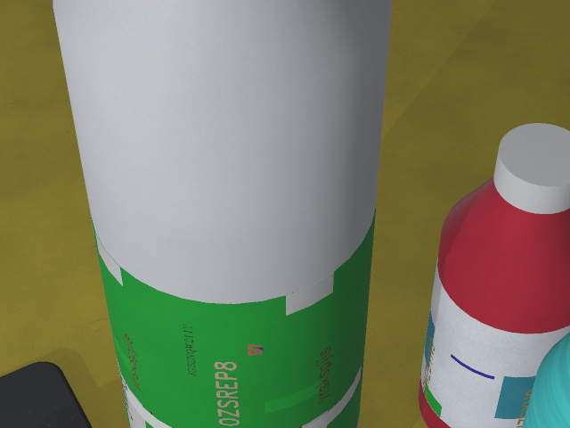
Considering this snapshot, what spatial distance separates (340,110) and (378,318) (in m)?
0.242

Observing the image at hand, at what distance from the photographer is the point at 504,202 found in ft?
1.291

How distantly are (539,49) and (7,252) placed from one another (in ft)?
1.016

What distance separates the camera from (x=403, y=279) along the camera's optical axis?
0.538 meters

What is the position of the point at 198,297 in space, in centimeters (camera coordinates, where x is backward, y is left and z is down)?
(-33.0, 2.5, 2.4)

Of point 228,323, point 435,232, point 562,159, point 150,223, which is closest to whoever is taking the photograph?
point 150,223

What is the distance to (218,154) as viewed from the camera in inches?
11.33

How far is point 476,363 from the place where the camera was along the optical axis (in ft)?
1.408

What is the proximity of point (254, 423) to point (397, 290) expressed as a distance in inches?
6.75

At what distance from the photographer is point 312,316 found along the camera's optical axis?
346 millimetres

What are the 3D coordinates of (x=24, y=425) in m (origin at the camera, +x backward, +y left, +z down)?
(-0.475, 0.106, 0.086)

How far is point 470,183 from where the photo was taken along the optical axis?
57.9 centimetres

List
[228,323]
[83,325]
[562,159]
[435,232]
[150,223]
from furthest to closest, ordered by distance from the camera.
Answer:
1. [435,232]
2. [83,325]
3. [562,159]
4. [228,323]
5. [150,223]

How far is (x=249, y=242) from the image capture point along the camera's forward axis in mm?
313

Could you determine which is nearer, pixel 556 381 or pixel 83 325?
pixel 556 381

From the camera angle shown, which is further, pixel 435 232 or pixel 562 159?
pixel 435 232

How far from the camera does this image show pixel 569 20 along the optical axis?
0.668m

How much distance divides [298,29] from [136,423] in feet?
0.619

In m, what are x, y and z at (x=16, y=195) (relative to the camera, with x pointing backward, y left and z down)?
(-0.574, 0.132, -0.009)

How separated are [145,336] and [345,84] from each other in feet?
0.372

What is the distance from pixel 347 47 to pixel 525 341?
0.557 feet

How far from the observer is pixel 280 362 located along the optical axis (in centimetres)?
35.6

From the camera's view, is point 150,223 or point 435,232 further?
point 435,232
